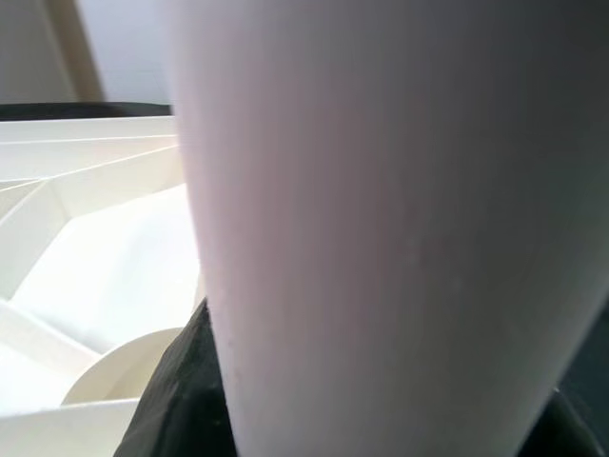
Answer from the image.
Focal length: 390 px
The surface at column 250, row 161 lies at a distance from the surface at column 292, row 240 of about 1.2cm.
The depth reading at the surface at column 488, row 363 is 6.2cm.
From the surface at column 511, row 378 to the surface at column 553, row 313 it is 1.3cm.
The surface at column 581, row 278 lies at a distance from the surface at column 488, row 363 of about 2.1cm.
